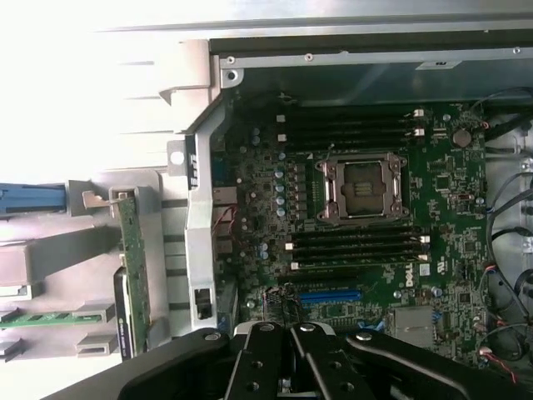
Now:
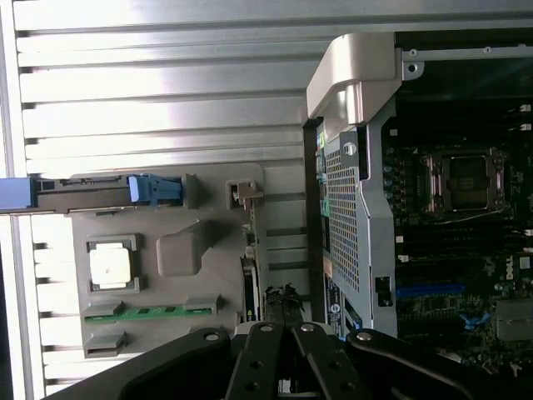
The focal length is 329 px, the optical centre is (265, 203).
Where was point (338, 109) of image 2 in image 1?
hidden
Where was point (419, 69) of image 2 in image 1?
[239, 76]
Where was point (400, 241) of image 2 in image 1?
[289, 248]
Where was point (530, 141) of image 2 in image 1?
[428, 146]
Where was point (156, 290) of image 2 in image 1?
[52, 296]
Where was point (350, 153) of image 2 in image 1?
[178, 163]
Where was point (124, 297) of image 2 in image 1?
[18, 304]
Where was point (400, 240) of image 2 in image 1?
[290, 247]
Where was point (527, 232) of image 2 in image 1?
[421, 238]
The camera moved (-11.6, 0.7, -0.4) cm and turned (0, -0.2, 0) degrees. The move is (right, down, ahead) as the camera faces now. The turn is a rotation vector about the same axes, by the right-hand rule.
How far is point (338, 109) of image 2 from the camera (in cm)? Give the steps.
In image 1: hidden, so can't triangulate
Estimated depth: about 30.8 cm
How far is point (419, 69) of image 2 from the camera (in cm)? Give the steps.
In image 1: (239, 76)
Lens distortion: small
With the camera's turn undone = (239, 76) rotated by (0, 0.2, 0) degrees = (240, 76)
Parallax in x = 240 - 419 = -179 px
Pixels from centre = 240 - 265 = -25 px
Depth = (focal length * move right - pixels from centre * move ahead) / parallax = (329 * (-11.6) - (-25) * (-0.4)) / (-179) = (-3816.4 - 10) / (-179) = -3826.4 / (-179) = 21.4 cm
